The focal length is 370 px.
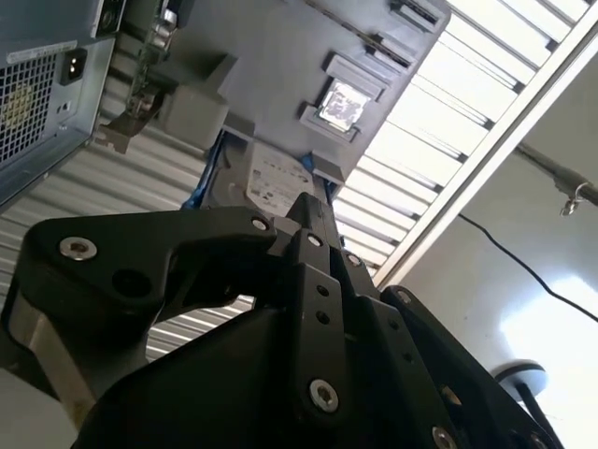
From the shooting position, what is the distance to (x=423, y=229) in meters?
0.43

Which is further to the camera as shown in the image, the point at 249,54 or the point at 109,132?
the point at 249,54

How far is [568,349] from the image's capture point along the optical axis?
5.777ft

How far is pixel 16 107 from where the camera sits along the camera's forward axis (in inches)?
9.08

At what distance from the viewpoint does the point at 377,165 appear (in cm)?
37.8

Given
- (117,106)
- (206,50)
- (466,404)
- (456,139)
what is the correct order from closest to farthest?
1. (466,404)
2. (206,50)
3. (117,106)
4. (456,139)

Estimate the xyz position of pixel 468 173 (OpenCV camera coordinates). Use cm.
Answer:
(17.9, -5.3, 38.7)

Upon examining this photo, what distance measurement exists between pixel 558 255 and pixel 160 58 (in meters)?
1.48

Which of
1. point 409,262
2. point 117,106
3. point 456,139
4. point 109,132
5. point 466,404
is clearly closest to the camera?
point 466,404

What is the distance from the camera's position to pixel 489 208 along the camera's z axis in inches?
46.23

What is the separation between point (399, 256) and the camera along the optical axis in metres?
0.44

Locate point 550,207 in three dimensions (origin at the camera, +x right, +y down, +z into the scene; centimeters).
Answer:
(82.1, -5.4, 119.0)

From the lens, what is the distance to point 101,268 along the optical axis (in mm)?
69

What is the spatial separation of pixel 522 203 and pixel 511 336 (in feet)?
2.73

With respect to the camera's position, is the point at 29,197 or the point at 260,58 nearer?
the point at 260,58

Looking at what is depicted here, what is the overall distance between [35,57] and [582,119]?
144.6 cm

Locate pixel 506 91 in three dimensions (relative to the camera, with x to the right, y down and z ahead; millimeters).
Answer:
(195, -124, 342)

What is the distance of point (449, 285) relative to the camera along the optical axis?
1.47 meters

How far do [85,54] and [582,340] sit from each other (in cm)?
218.9

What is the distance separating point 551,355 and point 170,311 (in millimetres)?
2200

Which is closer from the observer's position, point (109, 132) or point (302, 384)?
point (302, 384)

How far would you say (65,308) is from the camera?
66mm

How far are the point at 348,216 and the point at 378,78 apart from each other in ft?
0.49
